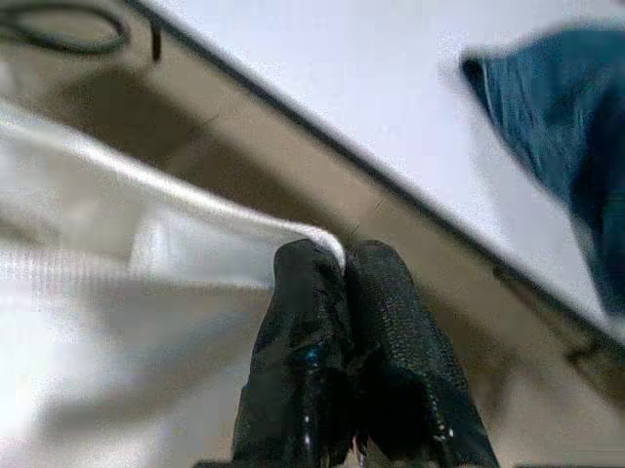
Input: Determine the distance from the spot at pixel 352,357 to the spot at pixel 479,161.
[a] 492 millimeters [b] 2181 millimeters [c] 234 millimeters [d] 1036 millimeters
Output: c
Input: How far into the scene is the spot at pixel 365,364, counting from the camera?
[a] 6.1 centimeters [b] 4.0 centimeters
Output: a
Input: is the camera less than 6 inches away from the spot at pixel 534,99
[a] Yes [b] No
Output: b
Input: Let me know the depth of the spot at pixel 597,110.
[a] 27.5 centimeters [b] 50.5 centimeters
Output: a
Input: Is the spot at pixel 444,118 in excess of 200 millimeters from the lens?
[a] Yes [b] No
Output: a
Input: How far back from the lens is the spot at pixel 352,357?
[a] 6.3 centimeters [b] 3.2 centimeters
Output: a
